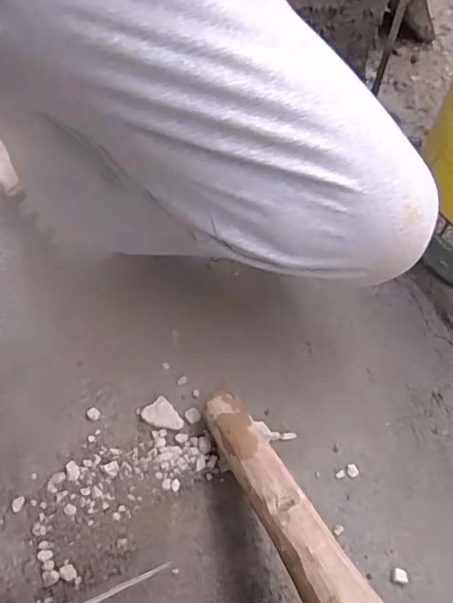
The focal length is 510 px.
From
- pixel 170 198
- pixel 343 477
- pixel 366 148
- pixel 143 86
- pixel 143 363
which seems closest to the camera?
pixel 143 86

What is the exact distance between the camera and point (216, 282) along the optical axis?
0.65 metres

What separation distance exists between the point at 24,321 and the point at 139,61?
1.178 feet

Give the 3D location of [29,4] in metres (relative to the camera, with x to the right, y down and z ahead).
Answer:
(-0.121, -0.182, 0.320)

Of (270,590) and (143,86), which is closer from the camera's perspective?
(143,86)

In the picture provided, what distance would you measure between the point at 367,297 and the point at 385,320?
37 mm

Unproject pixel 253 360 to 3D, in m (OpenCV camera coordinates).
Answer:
(0.031, 0.069, 0.588)

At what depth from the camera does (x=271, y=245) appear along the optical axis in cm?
44.1

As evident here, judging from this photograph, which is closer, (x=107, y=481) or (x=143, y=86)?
(x=143, y=86)

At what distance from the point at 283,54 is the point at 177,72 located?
0.09m

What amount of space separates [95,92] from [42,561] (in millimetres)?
399

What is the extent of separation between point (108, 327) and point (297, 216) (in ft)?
0.92

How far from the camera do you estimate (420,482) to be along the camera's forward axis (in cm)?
53.2

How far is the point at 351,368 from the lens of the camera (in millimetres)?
594

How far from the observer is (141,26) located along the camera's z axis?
1.132ft

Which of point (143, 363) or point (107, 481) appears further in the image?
point (143, 363)

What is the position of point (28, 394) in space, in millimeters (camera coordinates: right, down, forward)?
(-215, 101, 557)

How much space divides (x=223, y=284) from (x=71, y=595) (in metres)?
0.37

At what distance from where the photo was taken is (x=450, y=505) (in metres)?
0.52

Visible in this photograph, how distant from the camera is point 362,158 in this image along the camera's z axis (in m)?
0.41

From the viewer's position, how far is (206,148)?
0.40 m

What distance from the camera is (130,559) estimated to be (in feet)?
1.51

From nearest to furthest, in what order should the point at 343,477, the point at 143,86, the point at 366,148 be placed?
the point at 143,86, the point at 366,148, the point at 343,477
